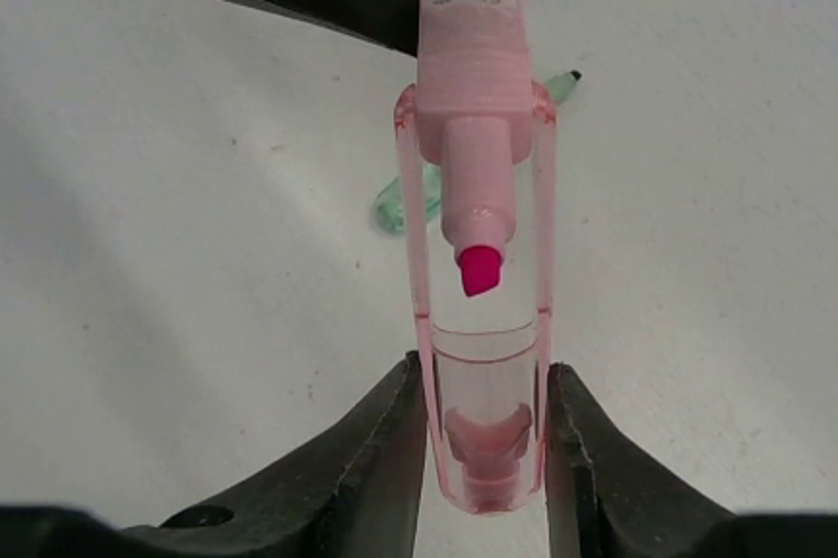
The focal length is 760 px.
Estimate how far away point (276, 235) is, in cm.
31.8
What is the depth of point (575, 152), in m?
0.348
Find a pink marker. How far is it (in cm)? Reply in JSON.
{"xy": [476, 117], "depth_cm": 11.6}
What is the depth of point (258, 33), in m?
0.355
